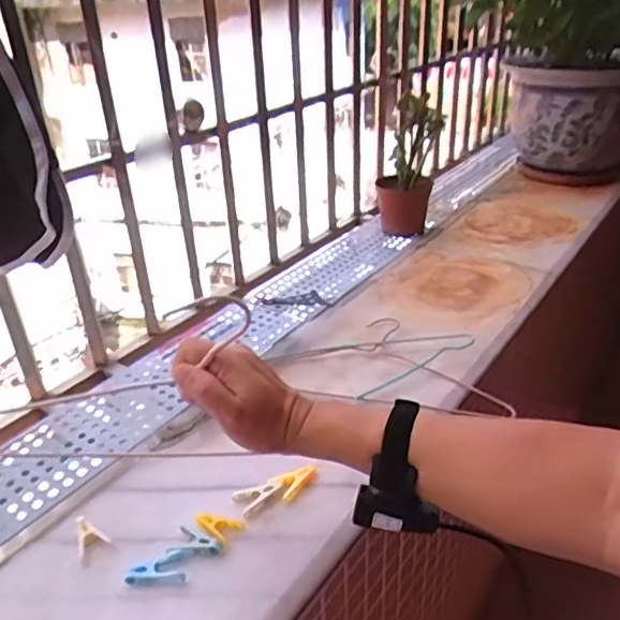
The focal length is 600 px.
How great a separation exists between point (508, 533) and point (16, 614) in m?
0.455

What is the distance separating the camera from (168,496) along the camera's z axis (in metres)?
0.698

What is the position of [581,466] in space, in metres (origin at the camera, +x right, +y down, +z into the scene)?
(0.192, 0.110, 0.423)

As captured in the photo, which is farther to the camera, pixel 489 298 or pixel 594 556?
pixel 489 298

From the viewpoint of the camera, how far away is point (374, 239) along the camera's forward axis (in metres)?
1.427

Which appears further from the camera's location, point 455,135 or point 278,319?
point 455,135

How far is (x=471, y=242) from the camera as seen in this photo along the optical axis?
1.420 m

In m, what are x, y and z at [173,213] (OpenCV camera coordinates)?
(-0.214, -0.151, 0.937)

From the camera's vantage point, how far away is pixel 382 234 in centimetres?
144.1

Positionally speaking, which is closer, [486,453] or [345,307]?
[486,453]

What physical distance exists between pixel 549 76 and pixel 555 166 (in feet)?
1.092

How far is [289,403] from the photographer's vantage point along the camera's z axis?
504 millimetres

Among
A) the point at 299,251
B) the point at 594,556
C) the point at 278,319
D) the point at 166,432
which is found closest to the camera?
the point at 594,556

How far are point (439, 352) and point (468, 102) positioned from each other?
4.981 ft

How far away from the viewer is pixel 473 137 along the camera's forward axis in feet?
8.129

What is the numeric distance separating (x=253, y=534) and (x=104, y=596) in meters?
0.155

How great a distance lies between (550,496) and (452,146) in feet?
7.151

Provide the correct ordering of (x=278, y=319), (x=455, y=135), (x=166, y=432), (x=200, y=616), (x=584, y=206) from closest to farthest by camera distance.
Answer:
(x=200, y=616), (x=166, y=432), (x=278, y=319), (x=584, y=206), (x=455, y=135)

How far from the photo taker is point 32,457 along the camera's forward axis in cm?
76.3

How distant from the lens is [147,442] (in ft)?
2.582

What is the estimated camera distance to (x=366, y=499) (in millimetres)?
511

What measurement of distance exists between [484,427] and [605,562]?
12.0cm

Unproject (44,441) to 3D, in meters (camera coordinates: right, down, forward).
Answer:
(-0.353, 0.175, 0.794)
